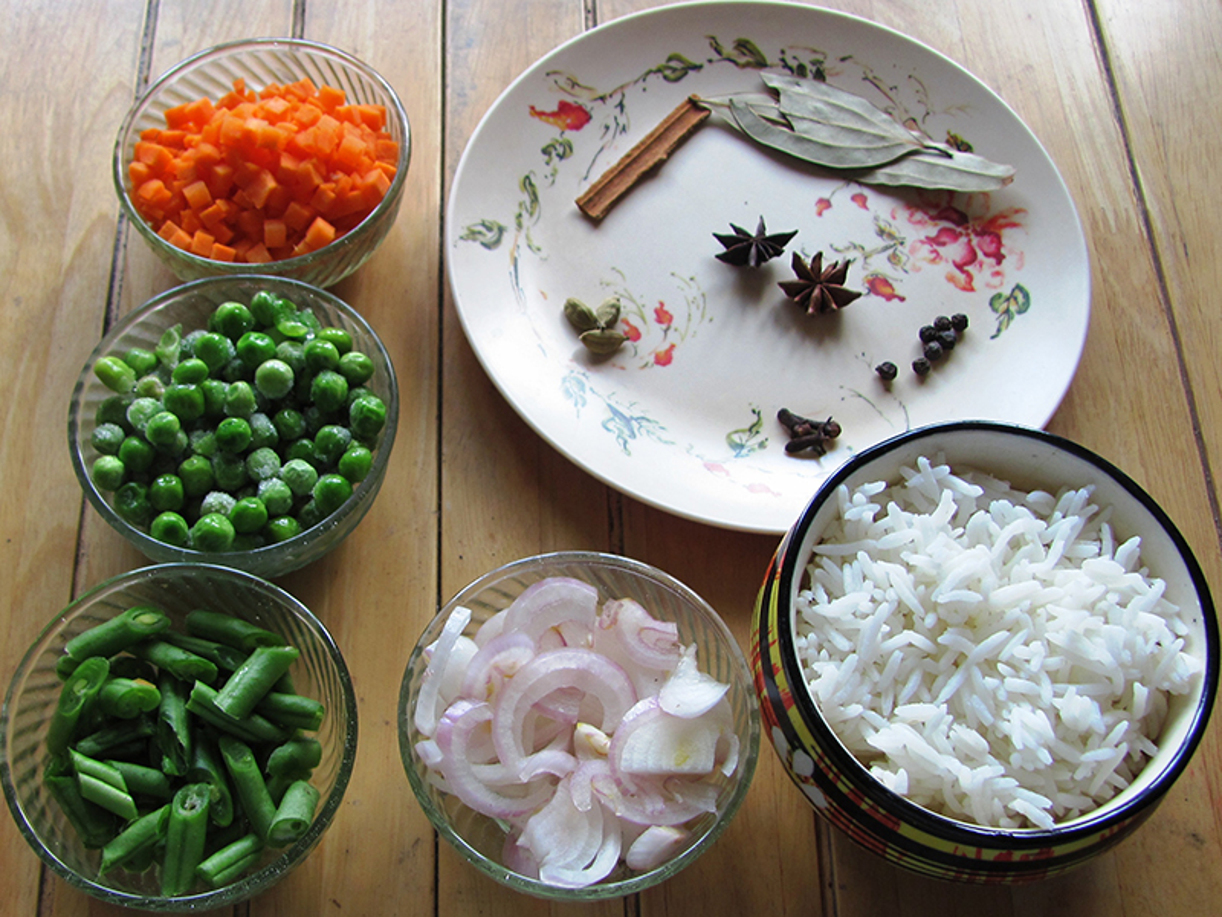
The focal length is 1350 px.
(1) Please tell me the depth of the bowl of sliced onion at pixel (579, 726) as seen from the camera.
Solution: Approximately 14.0 in
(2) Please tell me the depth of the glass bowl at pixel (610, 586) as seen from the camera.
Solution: Approximately 15.1 in
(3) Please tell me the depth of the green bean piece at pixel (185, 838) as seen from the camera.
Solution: Approximately 13.4 in
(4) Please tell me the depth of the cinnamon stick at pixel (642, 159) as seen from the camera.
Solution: Approximately 18.0 in
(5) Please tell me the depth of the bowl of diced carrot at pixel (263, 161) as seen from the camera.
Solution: Approximately 16.2 in
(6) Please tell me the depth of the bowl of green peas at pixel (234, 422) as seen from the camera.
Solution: Approximately 14.8 in
